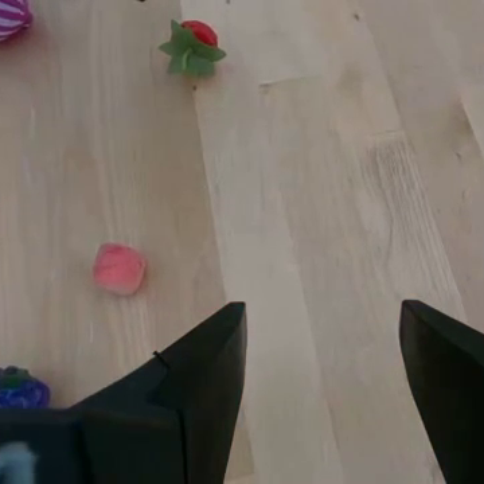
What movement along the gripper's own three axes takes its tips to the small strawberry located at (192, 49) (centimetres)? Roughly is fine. Along the gripper's own axes, the small strawberry located at (192, 49) is offset from the fingertips by 7 cm to the left, 8 cm up and 23 cm forward.
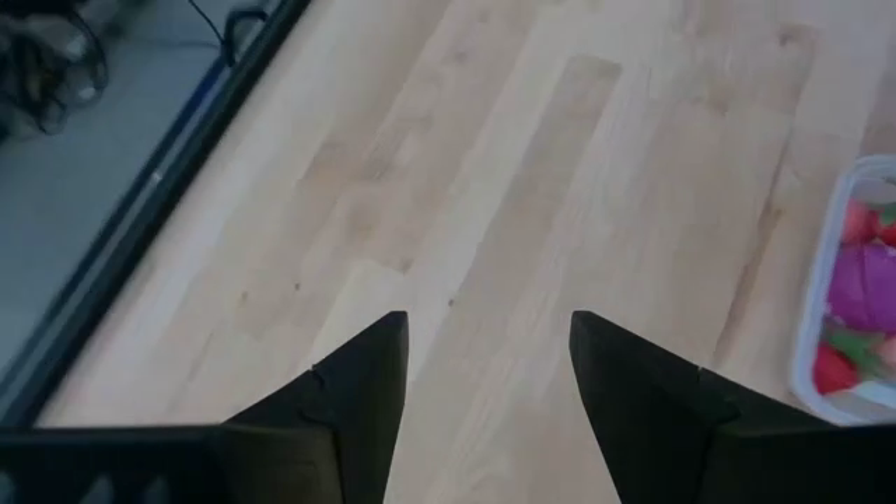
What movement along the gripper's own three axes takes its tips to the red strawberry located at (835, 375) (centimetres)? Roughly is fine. Along the gripper's own axes, the red strawberry located at (835, 375) is offset from the fingertips by 24 cm to the right, 12 cm down and 15 cm forward.
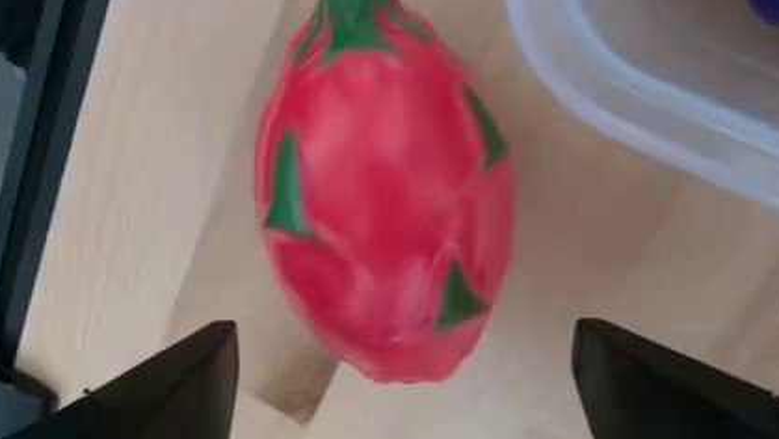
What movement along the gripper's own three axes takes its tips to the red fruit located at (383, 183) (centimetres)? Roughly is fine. Along the gripper's own axes, the red fruit located at (383, 183) is offset from the fingertips by 1 cm to the left, 3 cm up and 1 cm back.
